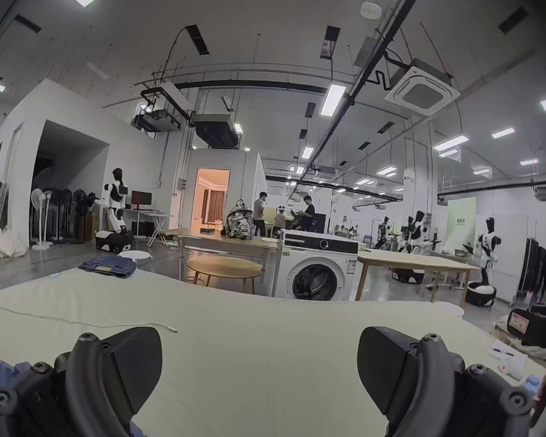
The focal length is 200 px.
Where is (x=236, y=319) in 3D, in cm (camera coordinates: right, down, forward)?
(-12.5, 35.0, 62.6)

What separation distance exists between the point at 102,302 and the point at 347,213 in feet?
26.730

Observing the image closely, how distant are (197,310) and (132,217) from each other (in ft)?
17.657

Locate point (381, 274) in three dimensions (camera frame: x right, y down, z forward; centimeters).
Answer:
(288.4, 140.2, 464.7)

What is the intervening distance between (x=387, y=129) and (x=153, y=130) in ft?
28.379

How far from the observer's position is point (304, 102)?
21.024ft

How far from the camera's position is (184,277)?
174.9cm

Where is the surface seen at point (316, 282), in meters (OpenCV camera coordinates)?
(0.338, 0.491, 1.467)

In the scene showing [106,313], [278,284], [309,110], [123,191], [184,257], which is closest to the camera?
[106,313]

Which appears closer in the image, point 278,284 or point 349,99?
point 278,284

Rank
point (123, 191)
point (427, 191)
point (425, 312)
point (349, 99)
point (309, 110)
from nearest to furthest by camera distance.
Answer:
point (425, 312) < point (123, 191) < point (349, 99) < point (427, 191) < point (309, 110)

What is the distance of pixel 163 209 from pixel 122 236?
283.8 cm

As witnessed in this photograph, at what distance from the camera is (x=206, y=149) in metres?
6.416

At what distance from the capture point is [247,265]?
189.0 cm

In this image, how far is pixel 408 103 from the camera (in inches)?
105.63

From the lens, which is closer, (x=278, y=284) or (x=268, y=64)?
(x=278, y=284)

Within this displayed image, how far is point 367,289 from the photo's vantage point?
10.675 ft

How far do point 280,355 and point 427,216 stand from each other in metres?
7.108

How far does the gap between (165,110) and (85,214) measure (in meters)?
3.378

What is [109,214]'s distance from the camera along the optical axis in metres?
2.862

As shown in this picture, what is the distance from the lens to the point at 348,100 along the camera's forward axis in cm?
366.7

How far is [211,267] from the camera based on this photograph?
166.5cm
